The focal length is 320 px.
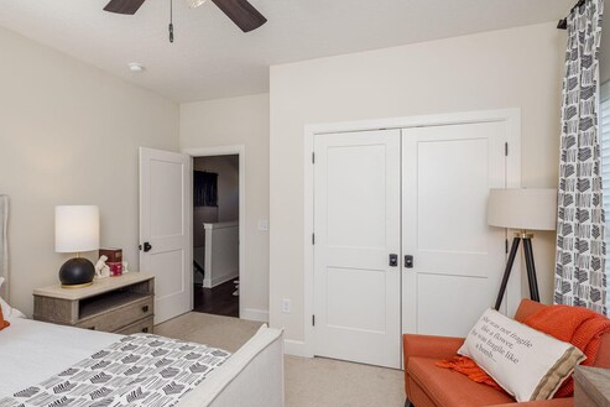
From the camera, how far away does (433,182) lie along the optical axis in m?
2.63

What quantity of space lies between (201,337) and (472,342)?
249cm

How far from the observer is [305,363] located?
2.79 m

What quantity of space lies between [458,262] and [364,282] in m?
0.75

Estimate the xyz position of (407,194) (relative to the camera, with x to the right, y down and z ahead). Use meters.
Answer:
(0.83, -0.07, 2.68)

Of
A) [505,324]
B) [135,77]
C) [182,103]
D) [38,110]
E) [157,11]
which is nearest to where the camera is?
[505,324]

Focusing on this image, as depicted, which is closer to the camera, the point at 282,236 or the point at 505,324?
the point at 505,324

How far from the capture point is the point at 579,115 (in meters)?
1.99

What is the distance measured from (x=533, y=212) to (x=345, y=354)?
180 cm

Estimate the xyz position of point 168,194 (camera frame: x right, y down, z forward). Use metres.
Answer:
(-1.60, -0.10, 3.71)

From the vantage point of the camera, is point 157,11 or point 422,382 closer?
point 422,382

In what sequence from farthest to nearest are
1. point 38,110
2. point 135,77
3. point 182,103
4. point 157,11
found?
point 182,103, point 135,77, point 38,110, point 157,11

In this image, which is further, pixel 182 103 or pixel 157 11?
pixel 182 103

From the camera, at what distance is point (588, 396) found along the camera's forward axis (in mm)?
1006

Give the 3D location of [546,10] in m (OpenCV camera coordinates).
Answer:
(1.61, -1.30, 2.25)

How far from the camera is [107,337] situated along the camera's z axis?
173 centimetres

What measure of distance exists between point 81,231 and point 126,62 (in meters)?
1.55

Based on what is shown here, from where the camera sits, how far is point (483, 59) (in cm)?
253

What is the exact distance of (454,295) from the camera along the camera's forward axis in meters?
2.60

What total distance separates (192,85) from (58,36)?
125cm

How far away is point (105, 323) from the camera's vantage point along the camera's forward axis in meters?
2.43

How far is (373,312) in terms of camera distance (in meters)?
2.77

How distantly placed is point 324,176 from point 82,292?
2109 mm
